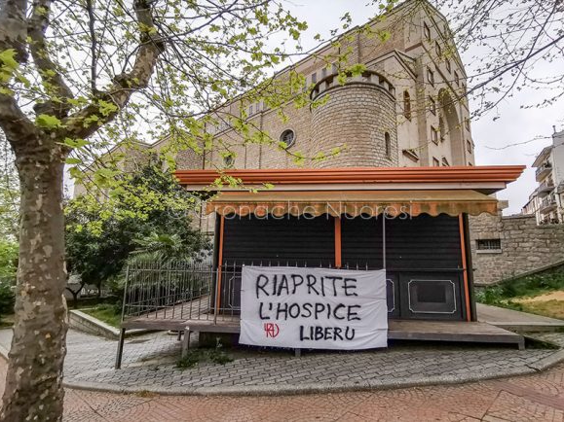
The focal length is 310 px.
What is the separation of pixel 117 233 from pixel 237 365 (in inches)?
486

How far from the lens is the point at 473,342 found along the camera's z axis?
249 inches

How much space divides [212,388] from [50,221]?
10.9 feet

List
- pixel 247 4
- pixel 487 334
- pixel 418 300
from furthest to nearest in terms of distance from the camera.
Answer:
pixel 418 300
pixel 487 334
pixel 247 4

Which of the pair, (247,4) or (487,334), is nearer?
(247,4)

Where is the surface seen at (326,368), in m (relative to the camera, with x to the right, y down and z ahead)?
(0.79, 2.75, 5.41)

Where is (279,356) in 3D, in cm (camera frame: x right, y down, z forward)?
(-6, 294, 628)

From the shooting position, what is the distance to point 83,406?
4802 mm

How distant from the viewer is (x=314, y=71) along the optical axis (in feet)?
82.6

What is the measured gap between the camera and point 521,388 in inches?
170

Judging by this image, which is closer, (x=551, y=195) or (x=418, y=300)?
(x=418, y=300)

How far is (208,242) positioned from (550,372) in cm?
1511

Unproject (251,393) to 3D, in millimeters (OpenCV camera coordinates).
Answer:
(-448, 2727, 4658)

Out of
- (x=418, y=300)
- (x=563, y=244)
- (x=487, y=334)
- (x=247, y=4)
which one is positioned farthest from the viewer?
(x=563, y=244)

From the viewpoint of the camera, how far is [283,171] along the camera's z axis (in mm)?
7610

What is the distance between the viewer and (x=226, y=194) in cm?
719

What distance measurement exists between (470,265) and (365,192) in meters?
3.03

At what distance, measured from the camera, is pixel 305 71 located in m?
26.0

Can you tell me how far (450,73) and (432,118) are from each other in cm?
878

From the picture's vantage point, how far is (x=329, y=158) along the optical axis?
1574cm

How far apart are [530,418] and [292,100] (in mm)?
5213

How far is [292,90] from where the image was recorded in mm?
5336

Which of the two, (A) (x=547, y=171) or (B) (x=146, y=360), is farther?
(A) (x=547, y=171)
